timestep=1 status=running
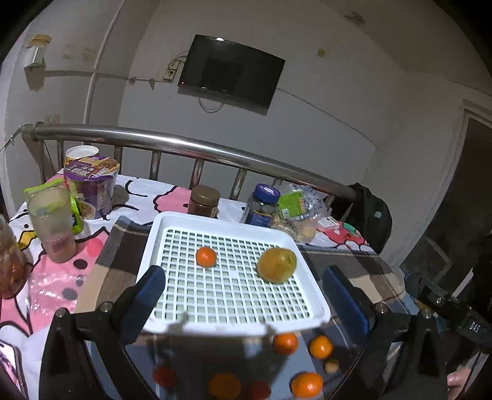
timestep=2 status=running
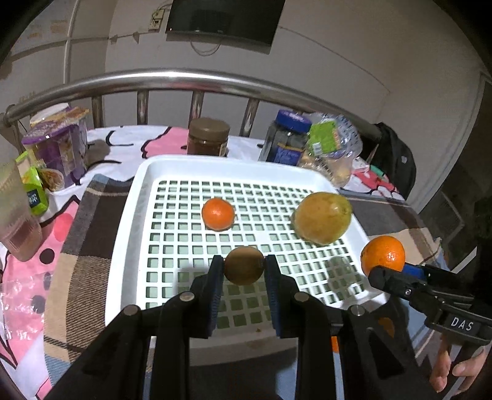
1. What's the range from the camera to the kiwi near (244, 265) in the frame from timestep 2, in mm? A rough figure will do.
108
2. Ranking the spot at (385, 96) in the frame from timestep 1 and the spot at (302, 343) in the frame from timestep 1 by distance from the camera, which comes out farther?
spot at (385, 96) in the frame from timestep 1
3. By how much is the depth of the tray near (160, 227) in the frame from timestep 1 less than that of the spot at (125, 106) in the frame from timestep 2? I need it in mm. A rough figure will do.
766
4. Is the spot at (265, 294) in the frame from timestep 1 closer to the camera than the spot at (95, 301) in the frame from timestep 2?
No
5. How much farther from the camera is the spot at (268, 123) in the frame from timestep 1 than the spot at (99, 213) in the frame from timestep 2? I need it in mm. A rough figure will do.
1322
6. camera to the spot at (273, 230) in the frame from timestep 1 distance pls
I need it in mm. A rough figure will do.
455
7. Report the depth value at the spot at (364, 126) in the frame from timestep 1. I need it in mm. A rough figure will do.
1603
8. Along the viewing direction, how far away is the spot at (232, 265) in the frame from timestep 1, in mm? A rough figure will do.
350
